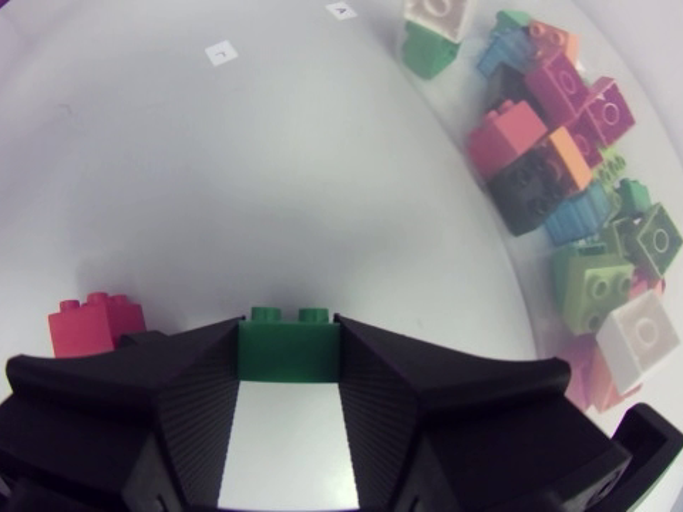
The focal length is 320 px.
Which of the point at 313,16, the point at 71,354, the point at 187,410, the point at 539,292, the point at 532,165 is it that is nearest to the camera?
the point at 187,410

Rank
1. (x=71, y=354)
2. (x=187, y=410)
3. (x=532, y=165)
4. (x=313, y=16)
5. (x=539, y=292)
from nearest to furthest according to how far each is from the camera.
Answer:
(x=187, y=410)
(x=71, y=354)
(x=532, y=165)
(x=539, y=292)
(x=313, y=16)

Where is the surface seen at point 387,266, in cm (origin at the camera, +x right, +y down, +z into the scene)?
(2.0, 0.5, 14.1)

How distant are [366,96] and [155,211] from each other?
0.121 meters

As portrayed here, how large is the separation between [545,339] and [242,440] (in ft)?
0.504

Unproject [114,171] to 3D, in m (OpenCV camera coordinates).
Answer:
(-0.113, -0.042, 0.130)

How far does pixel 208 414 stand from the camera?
2.45 inches

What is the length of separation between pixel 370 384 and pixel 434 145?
130mm

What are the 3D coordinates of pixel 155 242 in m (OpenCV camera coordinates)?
(-0.083, -0.005, 0.128)

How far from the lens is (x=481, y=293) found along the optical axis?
0.146 metres

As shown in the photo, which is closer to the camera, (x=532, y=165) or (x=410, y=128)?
(x=532, y=165)

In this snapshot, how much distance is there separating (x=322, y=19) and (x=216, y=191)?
13.1 centimetres

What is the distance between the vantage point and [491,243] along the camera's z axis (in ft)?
0.498

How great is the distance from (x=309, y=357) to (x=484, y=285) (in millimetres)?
96

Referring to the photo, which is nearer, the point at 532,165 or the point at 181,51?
the point at 532,165

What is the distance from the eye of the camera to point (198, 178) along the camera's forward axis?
13.6cm

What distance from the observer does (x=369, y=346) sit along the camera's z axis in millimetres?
69

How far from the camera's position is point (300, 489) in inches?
4.69

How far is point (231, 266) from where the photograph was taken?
132mm

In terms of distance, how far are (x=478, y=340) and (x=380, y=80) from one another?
5.65 inches

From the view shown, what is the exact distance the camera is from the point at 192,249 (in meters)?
0.130

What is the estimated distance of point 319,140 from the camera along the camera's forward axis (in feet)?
0.483

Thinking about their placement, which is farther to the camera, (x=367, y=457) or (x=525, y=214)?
(x=525, y=214)
